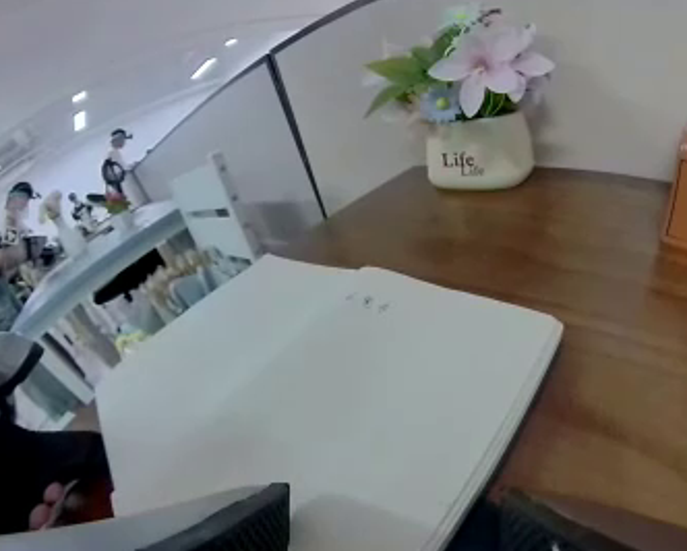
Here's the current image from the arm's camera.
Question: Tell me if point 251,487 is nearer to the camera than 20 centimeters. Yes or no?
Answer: yes

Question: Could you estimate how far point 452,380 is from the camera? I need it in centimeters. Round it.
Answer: approximately 12 centimeters

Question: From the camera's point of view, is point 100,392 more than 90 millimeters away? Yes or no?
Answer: yes

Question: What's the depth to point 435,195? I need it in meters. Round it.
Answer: approximately 0.35 meters

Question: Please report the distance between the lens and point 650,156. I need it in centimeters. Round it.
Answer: approximately 24 centimeters

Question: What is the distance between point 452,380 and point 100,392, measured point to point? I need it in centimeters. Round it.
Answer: approximately 22 centimeters

